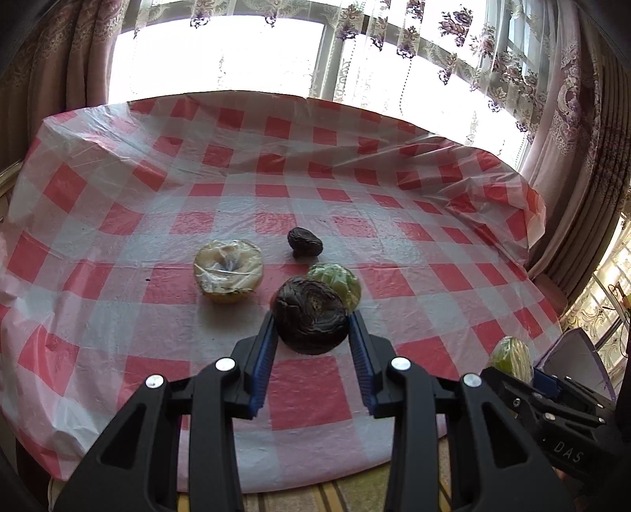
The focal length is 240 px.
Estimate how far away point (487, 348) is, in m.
0.21
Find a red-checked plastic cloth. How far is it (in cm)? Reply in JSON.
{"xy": [121, 191], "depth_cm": 27.0}
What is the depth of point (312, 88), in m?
0.61
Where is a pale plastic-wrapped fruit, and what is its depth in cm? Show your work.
Location: (334, 274)
Endpoints: (317, 264), (360, 300)
Apparent size = √((360 - 317)² + (300 - 264)²) = 56 px
True size ≈ 5.1 cm
Depth = focal length × true size / apparent size = 240 × 5.1 / 56 = 21.9 cm
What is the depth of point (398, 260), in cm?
30.6
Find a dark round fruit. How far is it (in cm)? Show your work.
Location: (307, 312)
Endpoints: (286, 281), (331, 349)
Apparent size = √((331 - 286)² + (349 - 281)²) = 82 px
True size ≈ 3.9 cm
Depth = focal length × true size / apparent size = 240 × 3.9 / 82 = 11.4 cm
